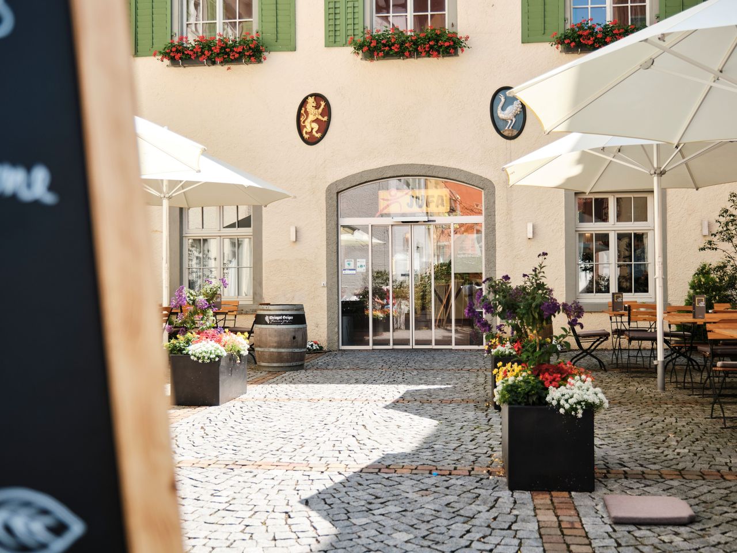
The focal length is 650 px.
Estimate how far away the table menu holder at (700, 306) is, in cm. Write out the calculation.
Opposite edges: (699, 294), (699, 319)
Physical span ≈ 24.5 cm
Apparent span = 319 - 294 = 25 px
Depth = focal length × physical span / apparent span = 650 × 24.5 / 25 = 637.0 cm
